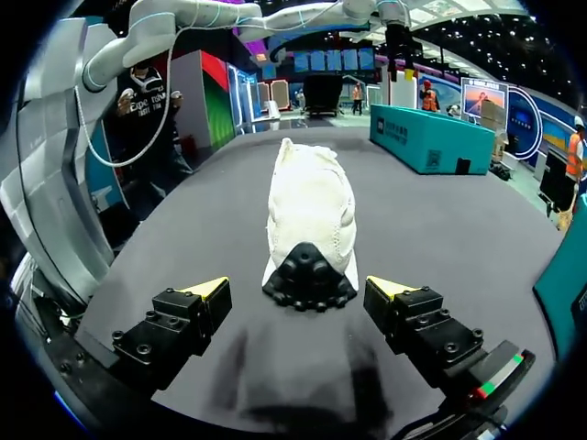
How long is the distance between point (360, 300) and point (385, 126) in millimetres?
548

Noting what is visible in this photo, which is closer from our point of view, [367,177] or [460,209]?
[460,209]

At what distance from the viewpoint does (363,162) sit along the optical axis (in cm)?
46.7

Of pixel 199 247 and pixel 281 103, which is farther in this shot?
pixel 281 103

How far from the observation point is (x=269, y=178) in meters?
0.420

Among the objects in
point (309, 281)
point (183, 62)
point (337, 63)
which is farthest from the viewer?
point (337, 63)

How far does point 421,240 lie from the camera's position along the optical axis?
8.48 inches

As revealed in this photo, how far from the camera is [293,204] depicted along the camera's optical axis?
0.142 m

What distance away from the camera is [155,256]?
22.5 cm

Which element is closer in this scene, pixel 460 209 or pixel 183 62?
pixel 460 209

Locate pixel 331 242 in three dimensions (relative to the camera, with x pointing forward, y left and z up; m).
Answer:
(0.137, -0.024, -0.022)

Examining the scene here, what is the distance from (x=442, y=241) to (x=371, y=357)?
0.183 m

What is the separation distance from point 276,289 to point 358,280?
8.1 centimetres

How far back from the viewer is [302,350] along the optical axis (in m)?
0.126

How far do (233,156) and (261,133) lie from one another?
41.2cm

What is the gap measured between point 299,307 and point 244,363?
0.071m

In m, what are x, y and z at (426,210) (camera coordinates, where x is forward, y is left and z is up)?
(0.269, -0.212, 0.001)

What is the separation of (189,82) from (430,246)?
492.7cm

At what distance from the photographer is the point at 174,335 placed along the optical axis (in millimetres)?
50

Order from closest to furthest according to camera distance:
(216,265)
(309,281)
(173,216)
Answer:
(309,281)
(216,265)
(173,216)

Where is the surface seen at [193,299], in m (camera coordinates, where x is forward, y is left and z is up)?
(0.073, 0.047, -0.040)

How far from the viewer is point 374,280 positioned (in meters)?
0.102

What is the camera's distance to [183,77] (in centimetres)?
308.1
